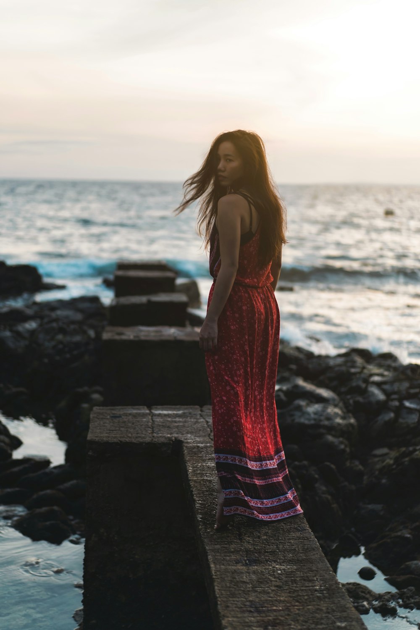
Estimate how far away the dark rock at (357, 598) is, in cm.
386.9
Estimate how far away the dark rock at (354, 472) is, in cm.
544.1
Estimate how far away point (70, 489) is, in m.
5.078
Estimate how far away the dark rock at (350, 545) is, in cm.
459.4
